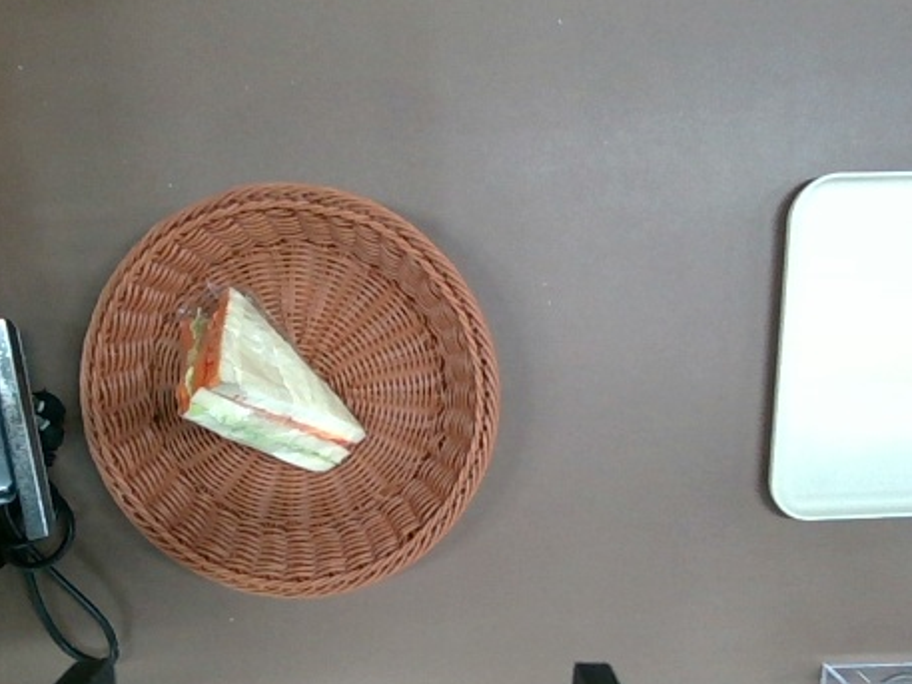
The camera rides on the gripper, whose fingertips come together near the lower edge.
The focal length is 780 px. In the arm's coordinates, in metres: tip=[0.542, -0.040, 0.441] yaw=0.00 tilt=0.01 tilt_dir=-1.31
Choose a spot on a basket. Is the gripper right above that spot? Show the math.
Basket: at (360, 290)
Where the gripper would land: (386, 393)
Gap right in the picture ≈ -0.018 m
Gap up in the picture ≈ 0.077 m
Picture right, in the arm's axes = (cos(yaw), sin(yaw)) = (cos(0.00), sin(0.00)) = (1.000, 0.000)
Picture up, in the arm's axes = (-sin(yaw), cos(yaw)) = (0.000, 1.000)
Move = gap right * picture right + gap up * picture up = -0.018 * (1.000, 0.000) + 0.077 * (0.000, 1.000) = (-0.018, 0.077) m
Target = tip + move = (0.542, -0.040) + (-0.018, 0.077) = (0.524, 0.037) m
Length of the move = sqrt((-0.018)^2 + 0.077^2) = 0.079 m
Lined up (within 0.02 m)? 0.079 >= 0.02, so no
